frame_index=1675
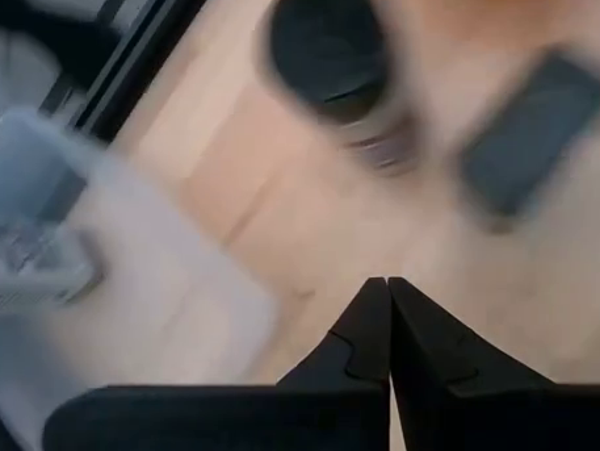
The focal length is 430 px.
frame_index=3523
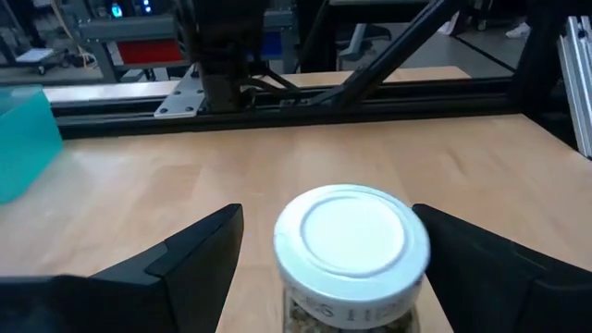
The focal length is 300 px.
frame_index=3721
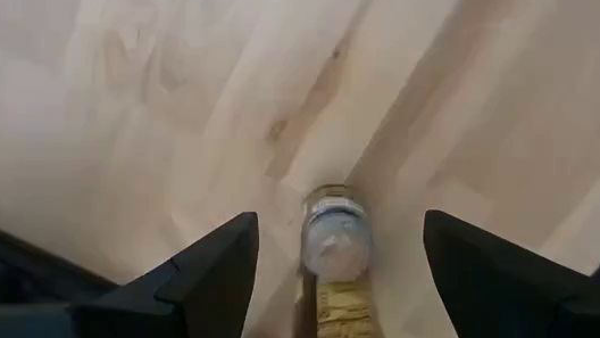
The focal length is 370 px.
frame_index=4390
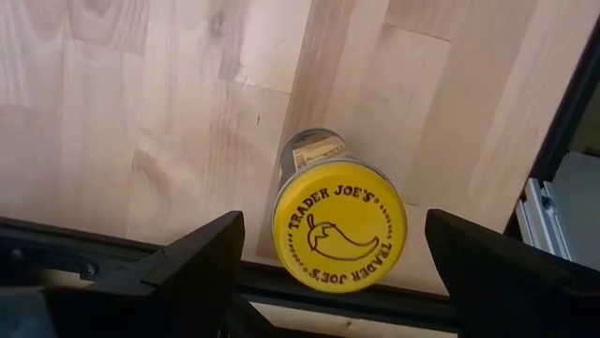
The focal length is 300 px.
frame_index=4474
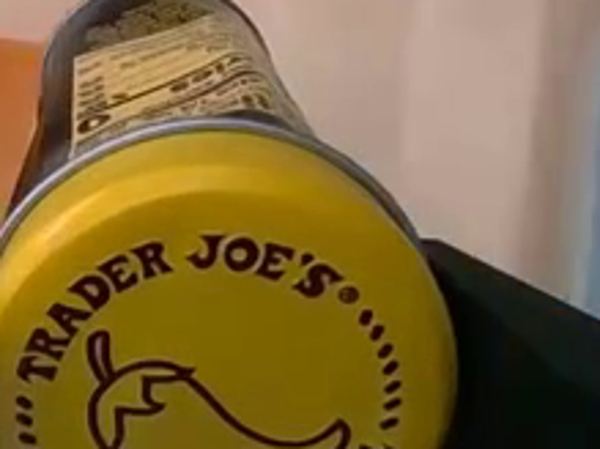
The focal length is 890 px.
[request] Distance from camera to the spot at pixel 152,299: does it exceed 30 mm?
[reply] Yes.
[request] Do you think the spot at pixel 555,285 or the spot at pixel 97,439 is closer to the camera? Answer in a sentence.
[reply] Measured from the camera, the closer of the spot at pixel 555,285 and the spot at pixel 97,439 is the spot at pixel 97,439.
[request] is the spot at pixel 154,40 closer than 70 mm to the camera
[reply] No.
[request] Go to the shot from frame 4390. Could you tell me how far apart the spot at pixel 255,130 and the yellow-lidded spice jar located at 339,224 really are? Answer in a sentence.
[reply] distance from the spot at pixel 255,130 to the yellow-lidded spice jar located at 339,224 is roughly 115 mm
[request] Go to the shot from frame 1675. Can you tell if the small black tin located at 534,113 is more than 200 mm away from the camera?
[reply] No.
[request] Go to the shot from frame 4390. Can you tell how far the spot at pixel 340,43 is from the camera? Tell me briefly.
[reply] The spot at pixel 340,43 sits 191 mm from the camera.
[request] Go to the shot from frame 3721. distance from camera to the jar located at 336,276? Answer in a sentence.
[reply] From where the picture was taken, the jar located at 336,276 is about 194 mm away.
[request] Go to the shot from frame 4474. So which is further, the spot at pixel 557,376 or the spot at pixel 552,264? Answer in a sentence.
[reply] Of the spot at pixel 557,376 and the spot at pixel 552,264, the more remote from the camera is the spot at pixel 552,264.
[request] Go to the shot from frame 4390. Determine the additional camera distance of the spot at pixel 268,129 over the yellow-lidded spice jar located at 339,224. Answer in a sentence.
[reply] Measured from the camera, the spot at pixel 268,129 sits behind the yellow-lidded spice jar located at 339,224 by 96 mm.
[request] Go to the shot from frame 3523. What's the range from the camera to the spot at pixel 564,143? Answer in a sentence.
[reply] The camera sees the spot at pixel 564,143 at a depth of 307 mm.
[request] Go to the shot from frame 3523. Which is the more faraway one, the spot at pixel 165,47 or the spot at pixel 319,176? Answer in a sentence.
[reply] Of the spot at pixel 165,47 and the spot at pixel 319,176, the one with the larger depth is the spot at pixel 165,47.
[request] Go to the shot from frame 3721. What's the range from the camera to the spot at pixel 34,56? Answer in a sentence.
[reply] The z-distance from the camera to the spot at pixel 34,56 is 219 mm.
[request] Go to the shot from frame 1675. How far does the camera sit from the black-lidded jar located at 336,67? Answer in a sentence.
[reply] Seen from the camera, the black-lidded jar located at 336,67 lies at a depth of 128 mm.
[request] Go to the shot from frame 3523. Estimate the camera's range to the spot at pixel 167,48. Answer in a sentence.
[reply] The distance from the camera to the spot at pixel 167,48 is 1816 mm.
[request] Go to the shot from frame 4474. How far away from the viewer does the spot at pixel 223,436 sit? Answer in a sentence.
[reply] The range from the camera to the spot at pixel 223,436 is 88 mm.
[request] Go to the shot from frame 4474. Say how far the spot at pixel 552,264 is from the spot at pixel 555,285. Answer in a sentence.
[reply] Measured in 3D, the distance from the spot at pixel 552,264 to the spot at pixel 555,285 is 8 mm.
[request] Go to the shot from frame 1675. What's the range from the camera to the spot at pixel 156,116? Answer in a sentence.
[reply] The photo places the spot at pixel 156,116 at a depth of 291 mm.
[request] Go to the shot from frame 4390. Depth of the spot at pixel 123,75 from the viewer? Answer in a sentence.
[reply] The estimated depth of the spot at pixel 123,75 from the camera is 189 mm.
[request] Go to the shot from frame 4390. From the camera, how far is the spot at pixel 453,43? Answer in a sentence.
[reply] From where the picture was taken, the spot at pixel 453,43 is about 194 mm away.
